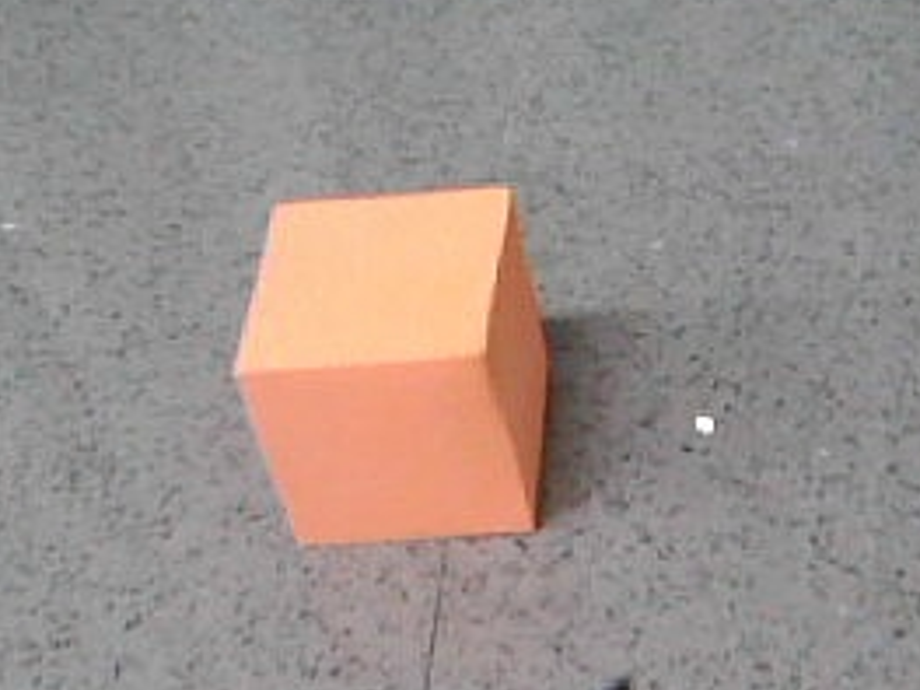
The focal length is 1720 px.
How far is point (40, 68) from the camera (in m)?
0.61
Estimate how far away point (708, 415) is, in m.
0.45
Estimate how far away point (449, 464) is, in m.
0.41
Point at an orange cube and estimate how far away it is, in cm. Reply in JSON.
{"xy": [390, 369], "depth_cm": 38.7}
